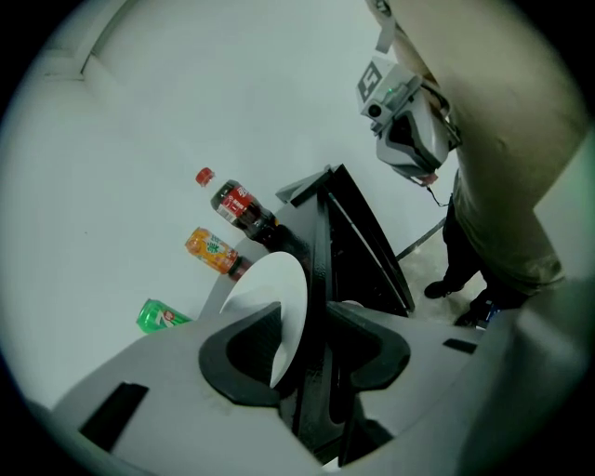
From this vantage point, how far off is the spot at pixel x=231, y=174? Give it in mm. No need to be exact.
Maybe 558 millimetres.

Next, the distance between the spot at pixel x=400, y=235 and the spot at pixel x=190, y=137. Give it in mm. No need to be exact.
I get 1313 millimetres.

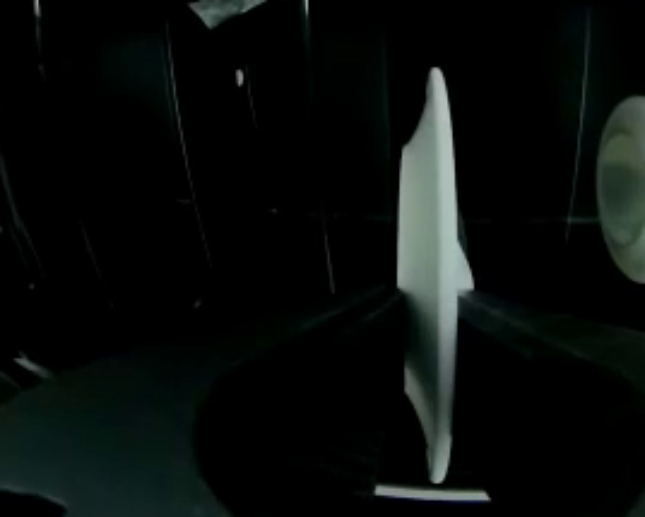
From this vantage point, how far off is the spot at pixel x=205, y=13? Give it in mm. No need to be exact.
Maybe 161 millimetres.

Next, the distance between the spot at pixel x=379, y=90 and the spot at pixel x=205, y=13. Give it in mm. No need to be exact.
I get 225 millimetres.

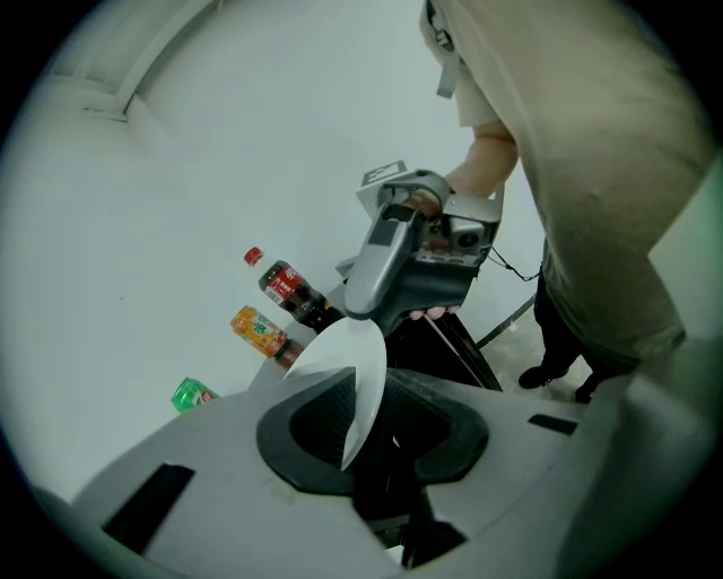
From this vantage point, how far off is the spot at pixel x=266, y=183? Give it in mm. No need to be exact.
Maybe 541 millimetres.

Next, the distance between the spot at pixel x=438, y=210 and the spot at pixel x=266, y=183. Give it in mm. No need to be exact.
I get 682 millimetres.

